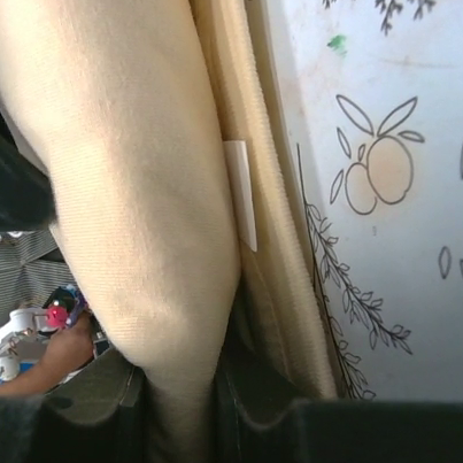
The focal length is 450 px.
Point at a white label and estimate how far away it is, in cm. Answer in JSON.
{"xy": [236, 149], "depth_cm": 10.5}
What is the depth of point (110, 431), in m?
0.053
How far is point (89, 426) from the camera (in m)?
0.044
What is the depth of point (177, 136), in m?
0.095
